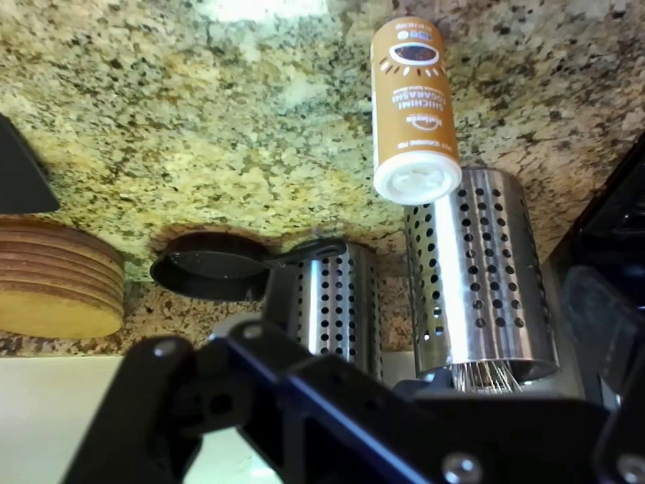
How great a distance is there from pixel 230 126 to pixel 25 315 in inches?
14.92

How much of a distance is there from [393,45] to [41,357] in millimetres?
650

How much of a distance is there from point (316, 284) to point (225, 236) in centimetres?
11.9

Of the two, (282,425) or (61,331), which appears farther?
(61,331)

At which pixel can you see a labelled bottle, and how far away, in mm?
[415,101], 274 mm

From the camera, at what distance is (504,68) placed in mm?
349

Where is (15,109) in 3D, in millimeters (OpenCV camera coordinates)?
(-242, -105, 398)

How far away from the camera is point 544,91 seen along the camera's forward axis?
36.8 centimetres

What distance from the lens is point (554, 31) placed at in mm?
320

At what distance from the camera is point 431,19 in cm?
31.6

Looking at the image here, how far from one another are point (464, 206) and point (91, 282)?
0.416 meters

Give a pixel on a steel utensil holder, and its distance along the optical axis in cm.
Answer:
(478,268), 40.5 cm

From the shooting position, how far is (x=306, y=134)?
1.370 ft

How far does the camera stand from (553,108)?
384 mm

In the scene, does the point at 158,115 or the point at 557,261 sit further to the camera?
the point at 557,261

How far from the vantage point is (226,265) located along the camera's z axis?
638mm

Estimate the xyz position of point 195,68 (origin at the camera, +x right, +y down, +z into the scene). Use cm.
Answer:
(-9.0, -12.4, 35.5)

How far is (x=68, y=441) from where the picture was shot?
643mm

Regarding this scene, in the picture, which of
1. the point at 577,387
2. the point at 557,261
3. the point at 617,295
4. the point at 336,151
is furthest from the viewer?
the point at 557,261
